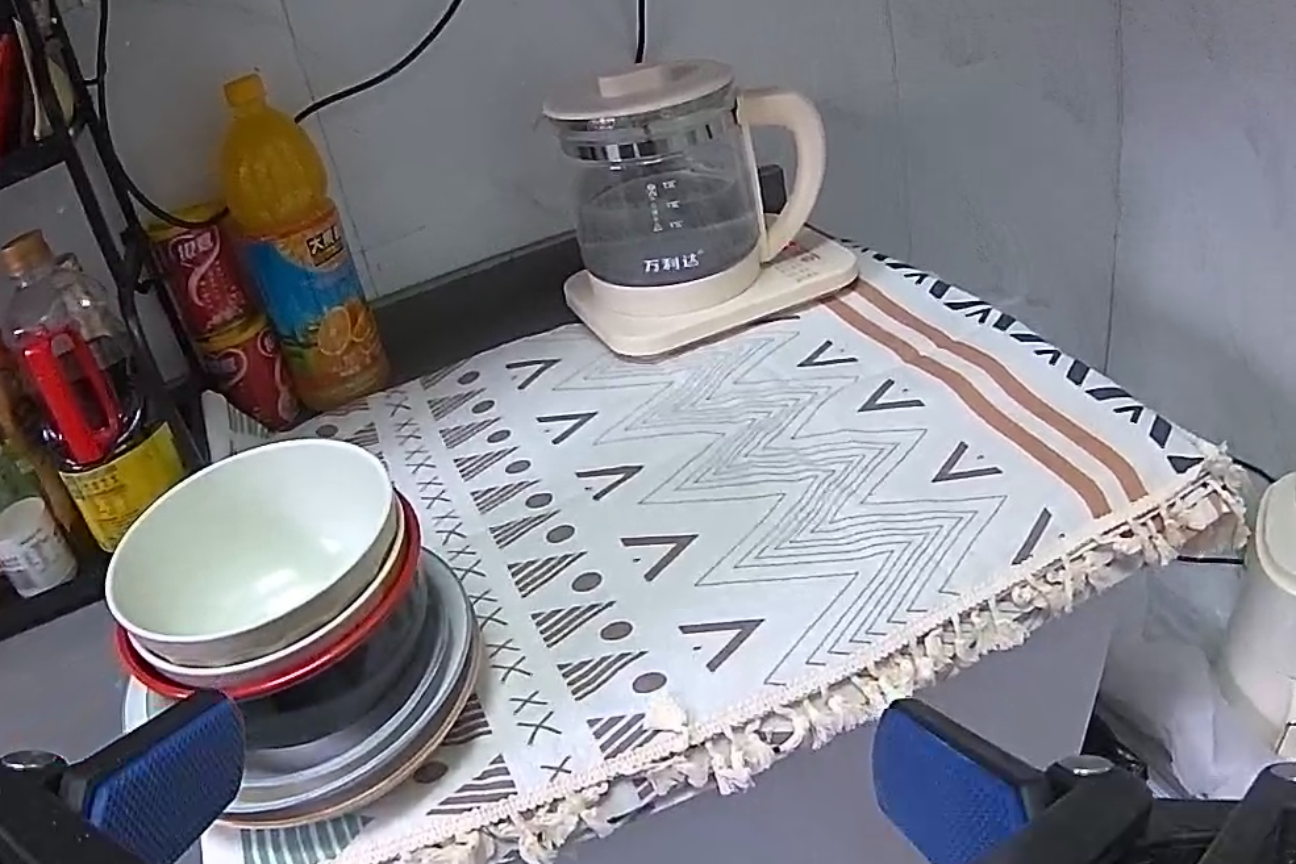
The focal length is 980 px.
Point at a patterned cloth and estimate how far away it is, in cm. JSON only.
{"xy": [712, 551], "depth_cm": 57.2}
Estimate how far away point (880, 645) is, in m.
0.495
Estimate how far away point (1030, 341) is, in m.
0.662
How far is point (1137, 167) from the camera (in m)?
1.094
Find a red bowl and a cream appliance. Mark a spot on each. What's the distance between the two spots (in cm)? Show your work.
Red bowl: pixel (340, 646), depth: about 42.1 cm
Cream appliance: pixel (683, 249), depth: about 72.7 cm
Gap across the image: about 31.0 cm
Depth gap = 72.7 - 42.1 = 30.6 cm
Distance = sqrt(gap across the image^2 + depth gap^2) = sqrt(31.0^2 + 30.6^2) = 43.6 cm
